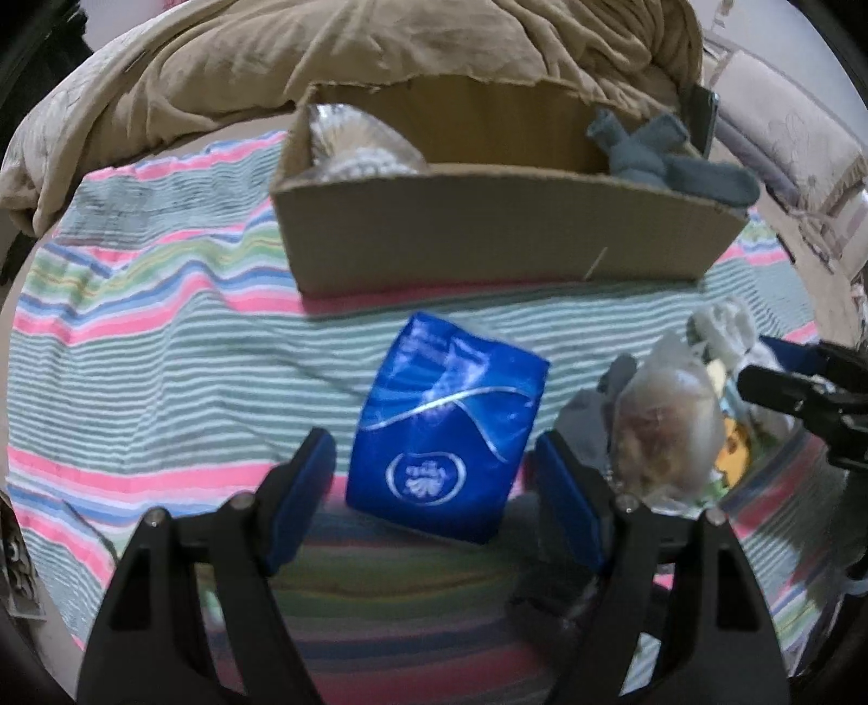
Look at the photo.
Estimate how far the cardboard box located at column 489, row 239 lies from the blue tissue pack located at column 448, row 426 in the physical scene.
1) 0.035 m
2) 0.073 m
2
Give me the width of the blue tissue pack, please.
1) 0.082 m
2) 0.058 m
2
